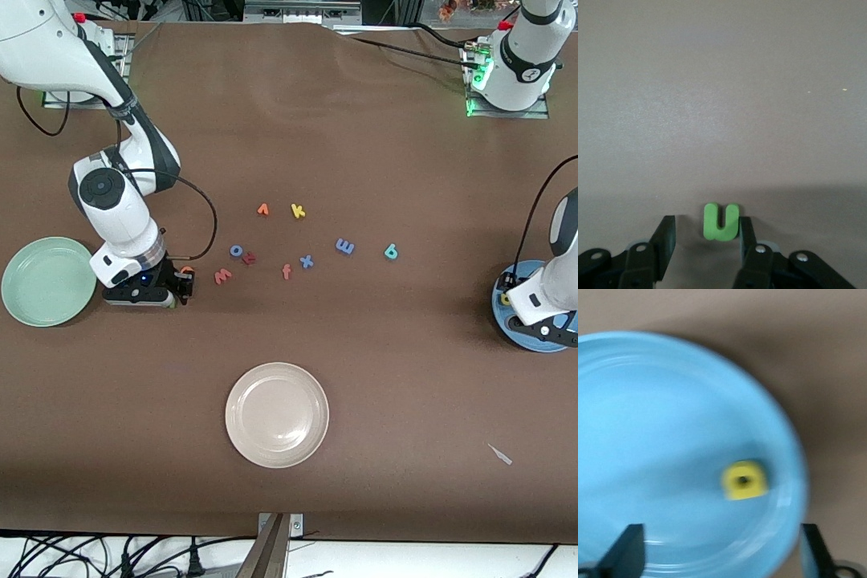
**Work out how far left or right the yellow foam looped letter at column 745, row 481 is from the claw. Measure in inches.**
0.4 in right

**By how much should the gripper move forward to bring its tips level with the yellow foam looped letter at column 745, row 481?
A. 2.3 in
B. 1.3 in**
A. 2.3 in

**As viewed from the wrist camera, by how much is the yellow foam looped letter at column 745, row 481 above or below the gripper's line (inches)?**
0.4 in up

